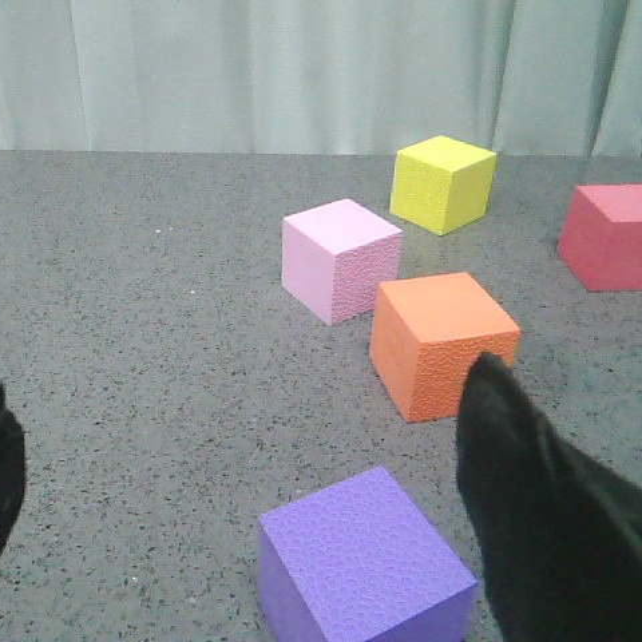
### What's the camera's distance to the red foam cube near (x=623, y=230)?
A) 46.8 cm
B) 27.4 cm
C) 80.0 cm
A) 46.8 cm

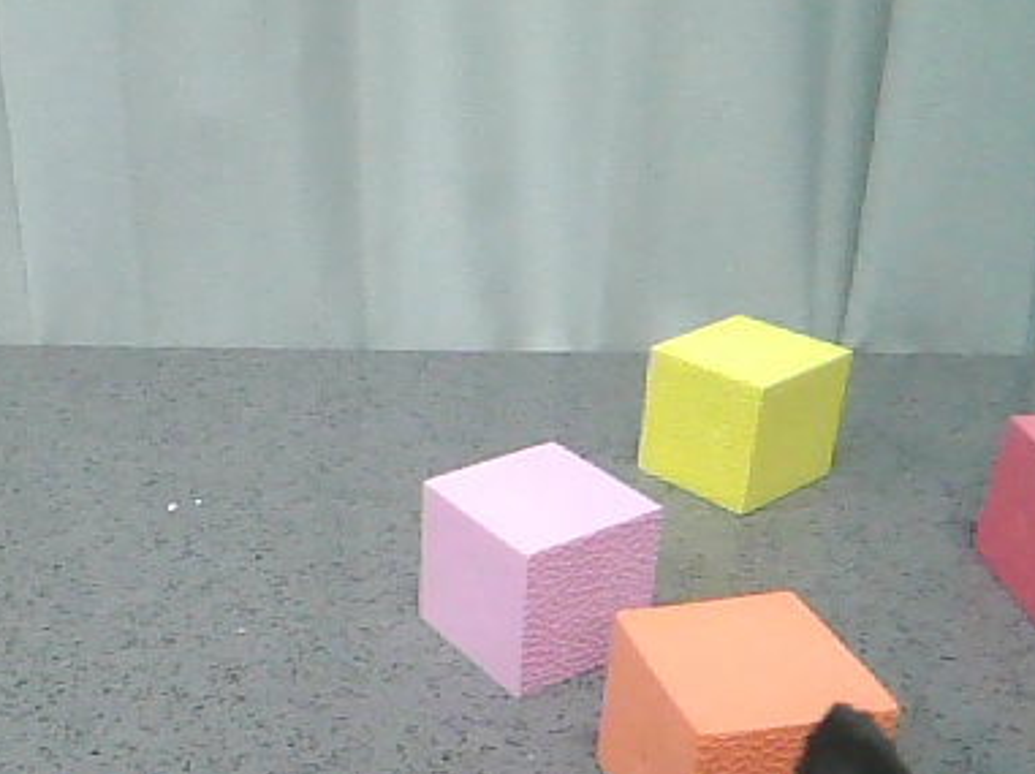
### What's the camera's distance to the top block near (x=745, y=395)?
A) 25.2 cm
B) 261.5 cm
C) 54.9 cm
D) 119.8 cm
C) 54.9 cm

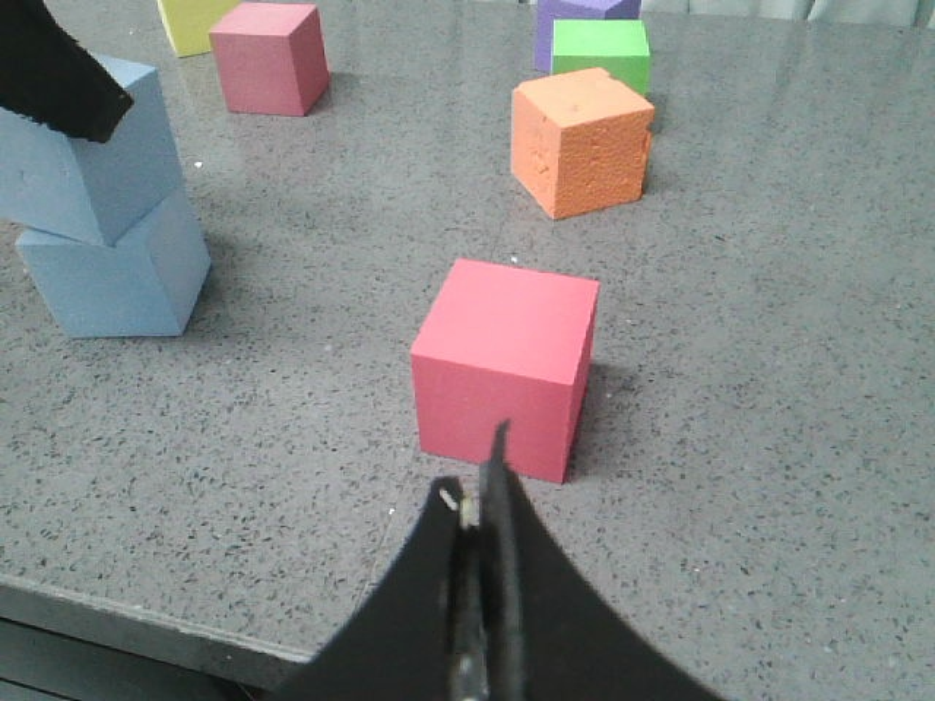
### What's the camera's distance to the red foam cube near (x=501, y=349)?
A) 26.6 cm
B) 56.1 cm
A) 26.6 cm

